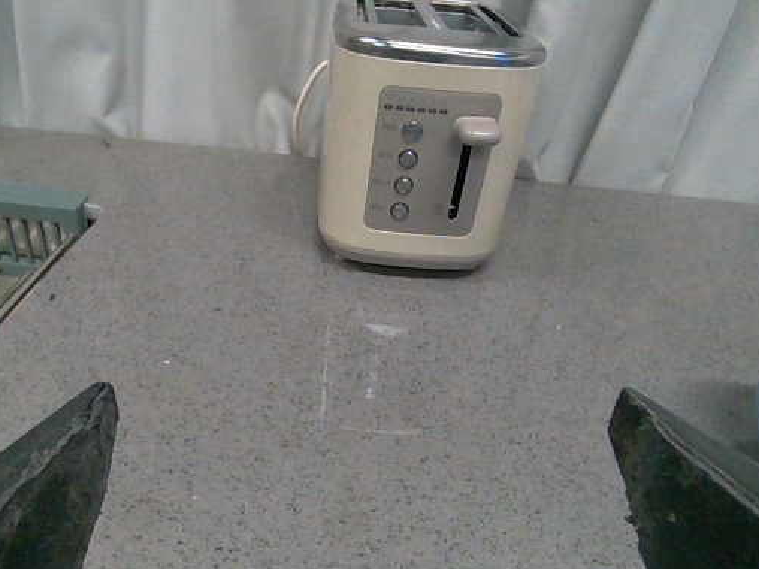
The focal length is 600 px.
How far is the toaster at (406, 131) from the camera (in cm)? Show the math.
Physical size: about 14.6 cm
Edges: (325, 124), (523, 141)
Size in pixels = sqrt((523 - 325)^2 + (141 - 124)^2) = 199 px
Distance from the camera = focal length * physical size / size in pixels = 600 * 14.6 / 199 = 44.0 cm
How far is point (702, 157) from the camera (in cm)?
65.8
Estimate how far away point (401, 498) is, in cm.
31.3
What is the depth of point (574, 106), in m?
0.653
